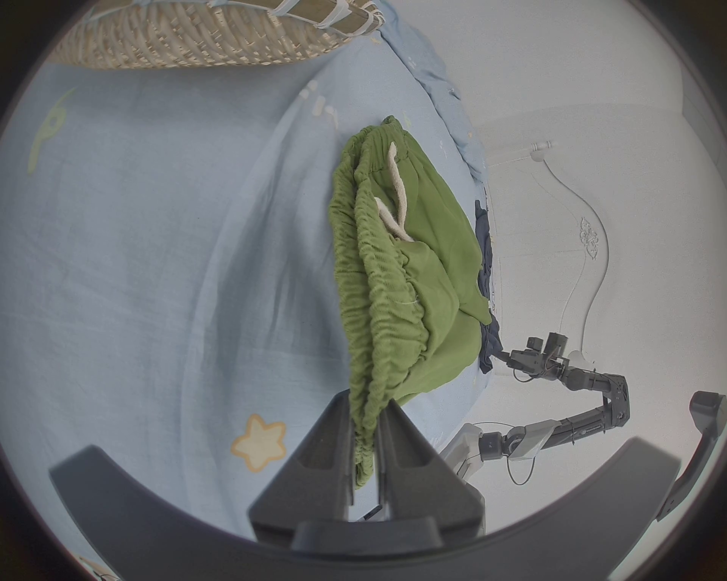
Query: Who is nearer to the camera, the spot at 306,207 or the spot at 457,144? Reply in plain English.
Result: The spot at 306,207 is nearer the lens.
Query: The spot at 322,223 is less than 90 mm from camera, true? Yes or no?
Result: no
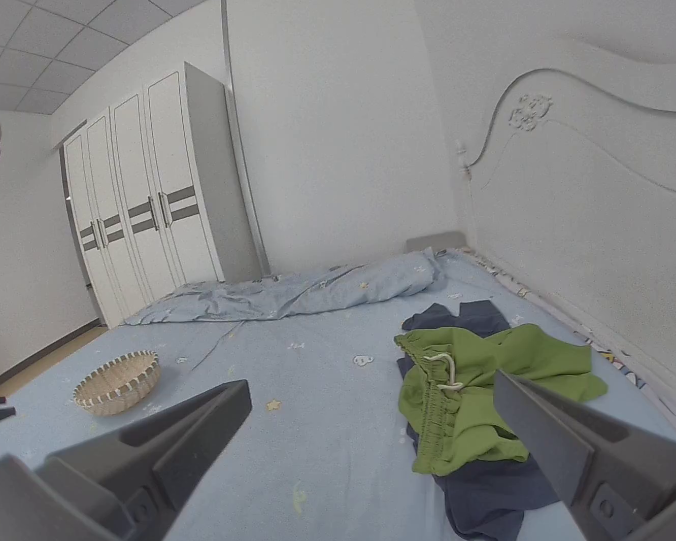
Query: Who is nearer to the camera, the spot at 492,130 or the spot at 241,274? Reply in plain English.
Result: The spot at 492,130 is nearer the lens.
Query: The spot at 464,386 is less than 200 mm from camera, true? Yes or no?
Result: no
